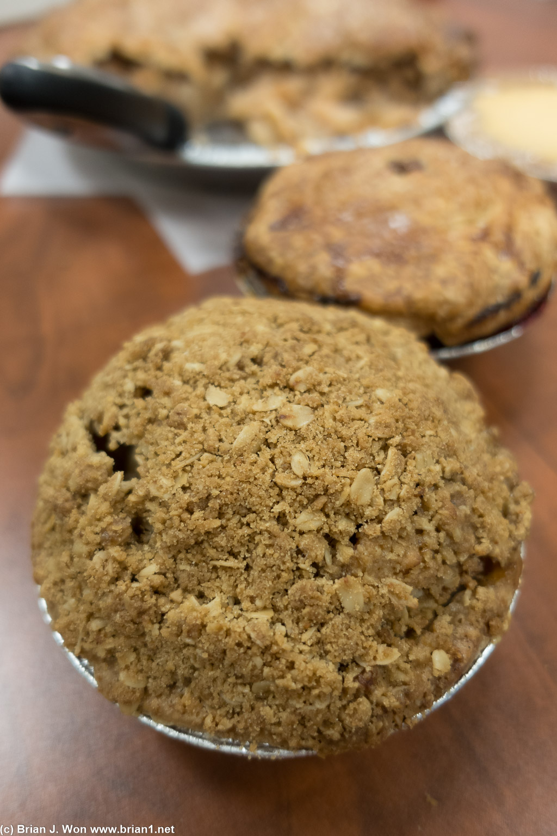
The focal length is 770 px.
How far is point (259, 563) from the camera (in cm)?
19.2
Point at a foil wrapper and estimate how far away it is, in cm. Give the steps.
Location: (259, 747)
Opposite edges: (95, 687), (483, 664)
Size in the image = sqrt((483 - 95)**2 + (687 - 664)**2) = 389 px
Physical size ~ 9.8 cm
Distance = focal length * physical size / size in the image = 770 * 9.8 / 389 = 19.4 cm
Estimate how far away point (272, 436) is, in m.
0.200
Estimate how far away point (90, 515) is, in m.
0.202
